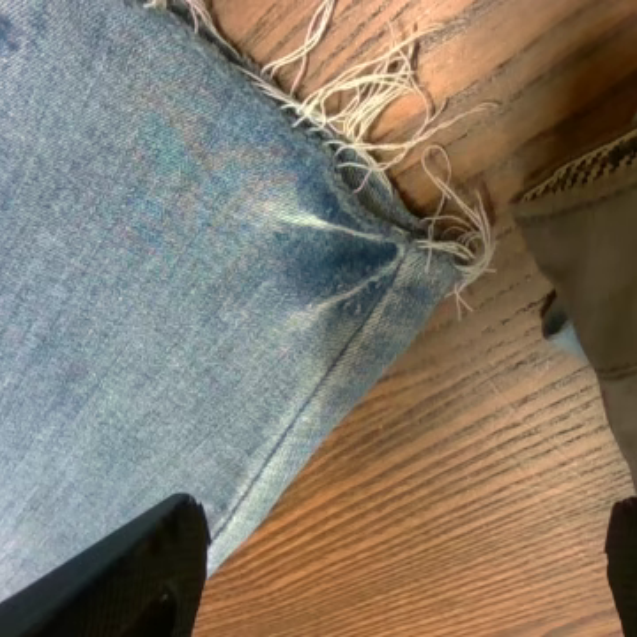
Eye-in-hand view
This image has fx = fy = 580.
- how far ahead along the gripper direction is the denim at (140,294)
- 7.0 cm
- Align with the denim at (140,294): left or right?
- Left
